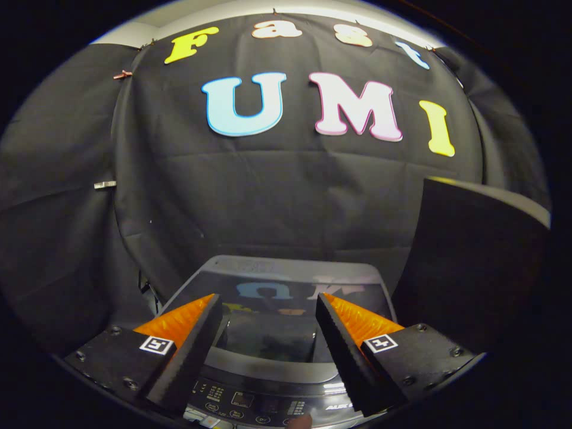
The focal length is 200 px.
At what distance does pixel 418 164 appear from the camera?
24.62 inches

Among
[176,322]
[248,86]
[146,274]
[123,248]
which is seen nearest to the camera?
[176,322]

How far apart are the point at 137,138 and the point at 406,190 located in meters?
1.150

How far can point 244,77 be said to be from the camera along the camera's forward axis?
22.04 inches

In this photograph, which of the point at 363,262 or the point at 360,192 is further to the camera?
the point at 363,262

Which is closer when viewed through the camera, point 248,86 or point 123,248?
point 248,86

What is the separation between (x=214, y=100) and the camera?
58.6 centimetres

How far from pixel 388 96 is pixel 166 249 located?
1.243 metres

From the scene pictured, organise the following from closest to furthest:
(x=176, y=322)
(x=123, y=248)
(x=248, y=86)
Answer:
1. (x=176, y=322)
2. (x=248, y=86)
3. (x=123, y=248)

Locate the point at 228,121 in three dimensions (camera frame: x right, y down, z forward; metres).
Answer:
(-0.199, -0.388, 0.611)

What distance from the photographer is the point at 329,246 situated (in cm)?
71.7

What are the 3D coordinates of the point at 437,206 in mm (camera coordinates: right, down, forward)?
(208, -15, 207)

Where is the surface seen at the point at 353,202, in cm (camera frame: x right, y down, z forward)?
(24.4, -4.9, 67.3)

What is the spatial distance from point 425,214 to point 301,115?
55.4 centimetres

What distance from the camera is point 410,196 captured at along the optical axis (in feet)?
2.162

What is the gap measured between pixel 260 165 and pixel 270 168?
0.113 ft

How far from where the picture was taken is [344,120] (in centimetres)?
60.1

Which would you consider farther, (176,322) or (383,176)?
(383,176)

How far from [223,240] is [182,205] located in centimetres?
23.0

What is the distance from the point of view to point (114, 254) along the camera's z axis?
0.659 m

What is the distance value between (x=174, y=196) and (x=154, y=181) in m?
0.131

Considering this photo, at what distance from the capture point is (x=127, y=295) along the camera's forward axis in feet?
2.406

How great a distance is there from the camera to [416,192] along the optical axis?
654 mm
